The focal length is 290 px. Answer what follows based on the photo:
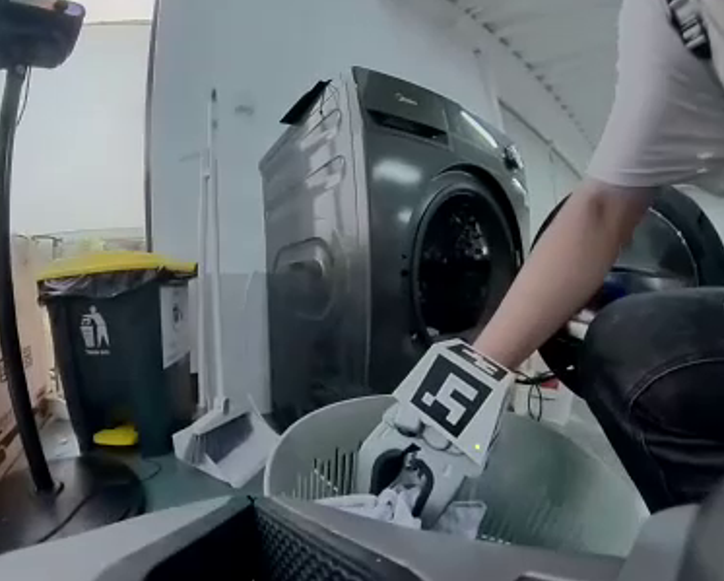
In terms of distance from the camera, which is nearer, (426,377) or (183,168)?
(426,377)

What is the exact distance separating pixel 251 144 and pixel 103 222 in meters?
0.696

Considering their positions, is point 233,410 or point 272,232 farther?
point 272,232

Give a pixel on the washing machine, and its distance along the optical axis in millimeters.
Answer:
(389, 245), 515 millimeters

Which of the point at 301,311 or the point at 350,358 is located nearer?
the point at 350,358

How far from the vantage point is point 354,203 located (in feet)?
1.674

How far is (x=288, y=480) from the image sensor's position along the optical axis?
0.819ft

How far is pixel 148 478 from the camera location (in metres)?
0.459

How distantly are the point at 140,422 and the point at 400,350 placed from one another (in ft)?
2.141

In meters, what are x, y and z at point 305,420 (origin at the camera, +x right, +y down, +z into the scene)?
(-0.055, 0.140, 0.294)

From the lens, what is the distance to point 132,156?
3.276 ft

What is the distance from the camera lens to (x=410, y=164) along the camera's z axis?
533mm

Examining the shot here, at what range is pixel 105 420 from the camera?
526 mm

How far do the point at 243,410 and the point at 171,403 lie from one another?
202 mm

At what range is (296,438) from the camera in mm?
277

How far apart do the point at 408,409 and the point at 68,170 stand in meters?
1.496

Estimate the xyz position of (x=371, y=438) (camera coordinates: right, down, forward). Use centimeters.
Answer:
(1.7, 15.0, 28.7)

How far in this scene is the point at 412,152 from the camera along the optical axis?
21.09 inches
